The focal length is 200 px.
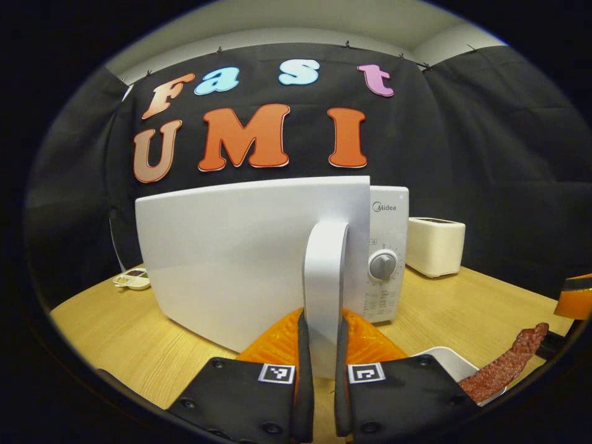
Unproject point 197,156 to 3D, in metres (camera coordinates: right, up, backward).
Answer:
(-0.413, 0.304, -0.700)

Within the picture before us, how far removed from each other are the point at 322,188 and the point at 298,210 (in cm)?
2.3

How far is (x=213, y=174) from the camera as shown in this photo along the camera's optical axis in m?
0.713

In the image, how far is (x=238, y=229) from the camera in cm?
14.9

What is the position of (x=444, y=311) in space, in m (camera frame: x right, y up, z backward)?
(0.280, -0.197, -0.263)

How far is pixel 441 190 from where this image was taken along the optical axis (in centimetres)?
59.5

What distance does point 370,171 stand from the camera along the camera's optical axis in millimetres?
701

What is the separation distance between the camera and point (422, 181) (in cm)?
62.3

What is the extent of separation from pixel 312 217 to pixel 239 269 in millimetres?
79

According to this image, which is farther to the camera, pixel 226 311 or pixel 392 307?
pixel 392 307

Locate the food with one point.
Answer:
(505, 367)

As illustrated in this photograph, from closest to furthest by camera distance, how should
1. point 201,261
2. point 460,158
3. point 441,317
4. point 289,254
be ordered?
1. point 289,254
2. point 201,261
3. point 441,317
4. point 460,158

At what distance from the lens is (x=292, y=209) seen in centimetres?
13.4

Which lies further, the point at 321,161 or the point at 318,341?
the point at 321,161

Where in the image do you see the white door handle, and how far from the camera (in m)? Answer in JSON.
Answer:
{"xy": [324, 290], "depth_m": 0.103}

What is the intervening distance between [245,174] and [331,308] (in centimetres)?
70.0

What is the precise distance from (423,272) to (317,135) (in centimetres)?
65.7

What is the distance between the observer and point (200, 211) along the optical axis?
0.520 ft

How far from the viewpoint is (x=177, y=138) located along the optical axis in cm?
68.3

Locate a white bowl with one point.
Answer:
(446, 361)
